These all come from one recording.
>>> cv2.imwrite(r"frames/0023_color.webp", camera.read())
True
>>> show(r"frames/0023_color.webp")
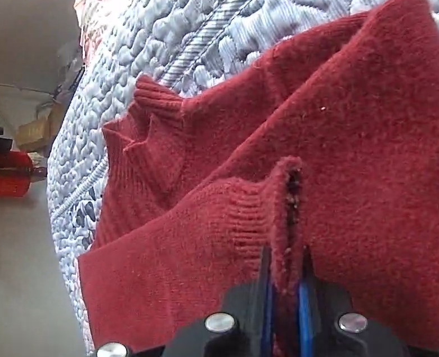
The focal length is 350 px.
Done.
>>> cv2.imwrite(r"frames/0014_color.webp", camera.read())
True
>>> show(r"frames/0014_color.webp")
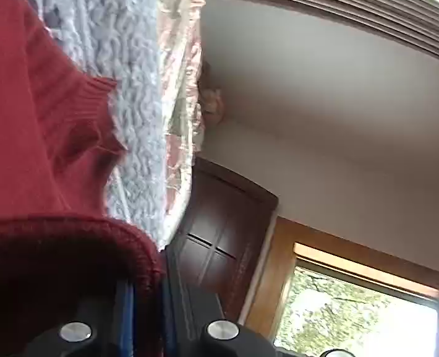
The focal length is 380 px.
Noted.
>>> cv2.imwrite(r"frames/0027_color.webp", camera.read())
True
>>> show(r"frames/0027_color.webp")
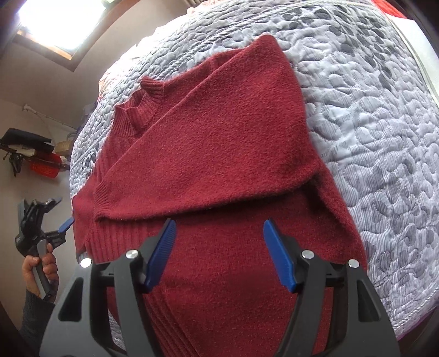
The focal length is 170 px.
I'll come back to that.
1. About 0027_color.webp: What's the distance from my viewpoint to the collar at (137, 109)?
~25.3 centimeters
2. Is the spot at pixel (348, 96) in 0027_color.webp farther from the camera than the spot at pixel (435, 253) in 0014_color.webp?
No
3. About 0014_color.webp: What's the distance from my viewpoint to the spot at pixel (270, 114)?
~232.2 centimeters
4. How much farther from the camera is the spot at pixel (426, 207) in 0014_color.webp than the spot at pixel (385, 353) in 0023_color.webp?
230.0 centimeters
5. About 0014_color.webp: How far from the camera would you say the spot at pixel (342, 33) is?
~174.9 centimeters
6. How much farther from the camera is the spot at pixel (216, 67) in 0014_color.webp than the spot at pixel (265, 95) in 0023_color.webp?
197.1 centimeters
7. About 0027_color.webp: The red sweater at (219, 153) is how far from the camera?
~16.6 centimeters
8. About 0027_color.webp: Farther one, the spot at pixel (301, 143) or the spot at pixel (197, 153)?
The spot at pixel (197, 153)
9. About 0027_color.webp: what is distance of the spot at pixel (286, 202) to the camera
~14.1 centimeters
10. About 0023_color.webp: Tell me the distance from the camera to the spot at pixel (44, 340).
~197.6 centimeters
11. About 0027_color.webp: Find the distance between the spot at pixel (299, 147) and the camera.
~12.6 centimeters
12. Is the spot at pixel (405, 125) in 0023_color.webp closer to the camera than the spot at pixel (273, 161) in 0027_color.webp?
Yes
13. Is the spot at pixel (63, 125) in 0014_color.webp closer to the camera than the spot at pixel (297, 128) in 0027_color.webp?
No
